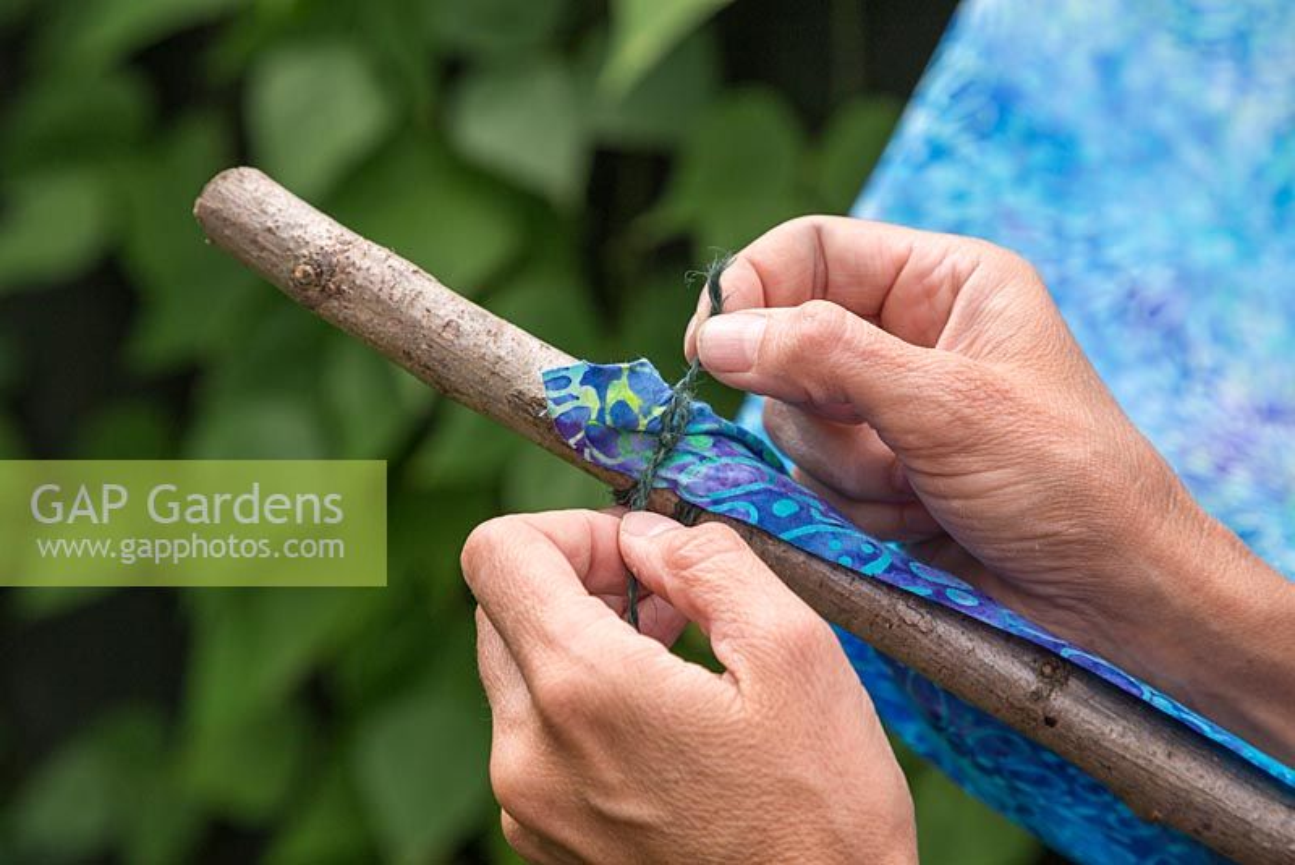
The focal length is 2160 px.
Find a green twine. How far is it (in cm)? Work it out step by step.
Pixel: (669, 431)
Edges: (630, 622), (724, 256)
Size in pixels = sqrt((724 - 630)^2 + (622 - 256)^2) = 378 px
Physical size ≈ 9.0 cm
Distance = focal length * physical size / size in pixels = 2160 * 9.0 / 378 = 51.4 cm
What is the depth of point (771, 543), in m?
0.514
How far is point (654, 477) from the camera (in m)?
0.516
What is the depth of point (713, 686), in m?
0.469
